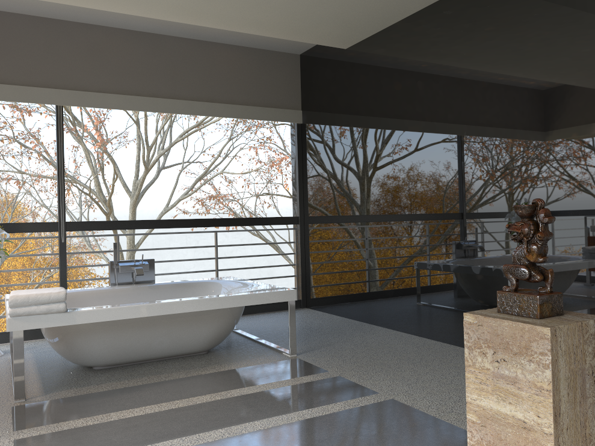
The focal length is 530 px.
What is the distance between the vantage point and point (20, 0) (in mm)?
4576

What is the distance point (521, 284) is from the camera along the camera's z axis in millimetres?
3703

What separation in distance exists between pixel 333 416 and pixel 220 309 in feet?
4.83

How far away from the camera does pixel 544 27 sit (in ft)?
11.4

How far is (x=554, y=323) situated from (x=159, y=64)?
4859 millimetres

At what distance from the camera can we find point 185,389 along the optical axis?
3.32 meters

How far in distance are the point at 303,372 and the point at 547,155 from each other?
2.16 meters

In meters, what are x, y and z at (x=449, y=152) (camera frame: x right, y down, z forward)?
(1.21, -0.56, 4.25)

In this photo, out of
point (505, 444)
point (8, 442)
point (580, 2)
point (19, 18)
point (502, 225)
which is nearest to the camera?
point (505, 444)

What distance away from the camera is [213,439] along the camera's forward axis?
2536 millimetres

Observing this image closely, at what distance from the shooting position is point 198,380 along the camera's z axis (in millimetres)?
3492

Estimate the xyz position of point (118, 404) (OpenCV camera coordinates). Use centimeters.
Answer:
(-102, 104, 306)

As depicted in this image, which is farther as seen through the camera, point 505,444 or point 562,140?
point 562,140

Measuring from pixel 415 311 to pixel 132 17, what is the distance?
12.4 feet

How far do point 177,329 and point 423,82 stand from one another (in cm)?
282

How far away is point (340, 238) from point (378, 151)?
1.09 m

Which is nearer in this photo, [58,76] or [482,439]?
[482,439]

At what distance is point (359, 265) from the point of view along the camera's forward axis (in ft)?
17.6

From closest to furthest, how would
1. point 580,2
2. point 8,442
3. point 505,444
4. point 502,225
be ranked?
point 505,444, point 8,442, point 580,2, point 502,225

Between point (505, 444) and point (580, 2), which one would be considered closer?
point (505, 444)

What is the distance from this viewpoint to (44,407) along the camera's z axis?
305cm

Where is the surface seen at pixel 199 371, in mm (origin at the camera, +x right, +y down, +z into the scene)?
(-679, 1031, 3704)

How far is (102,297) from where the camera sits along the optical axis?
446 cm
